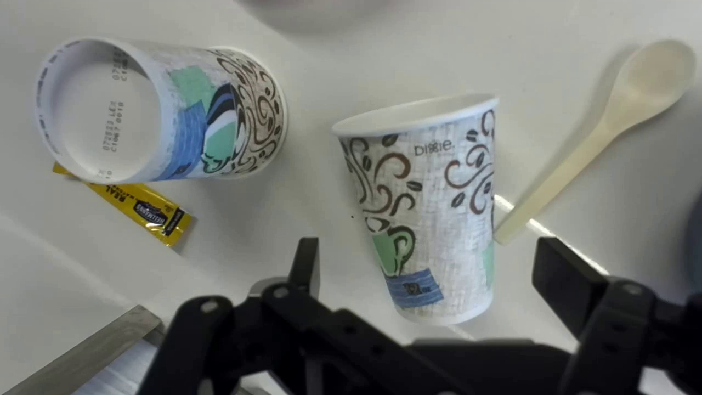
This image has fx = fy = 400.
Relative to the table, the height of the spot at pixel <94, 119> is 4.2 inches.
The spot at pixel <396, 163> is 3.1 inches above the table.
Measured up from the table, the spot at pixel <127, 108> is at 4.2 inches.
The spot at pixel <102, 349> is 2.2 inches above the table.
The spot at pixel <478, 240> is 2.4 inches above the table.
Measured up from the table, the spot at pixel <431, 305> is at 2.4 inches.
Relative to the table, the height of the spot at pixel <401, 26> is 0.0 inches.
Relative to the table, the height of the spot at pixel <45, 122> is 4.4 inches.
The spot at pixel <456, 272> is 2.5 inches above the table.
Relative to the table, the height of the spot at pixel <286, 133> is 0.0 inches.
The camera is 10.4 inches above the table.
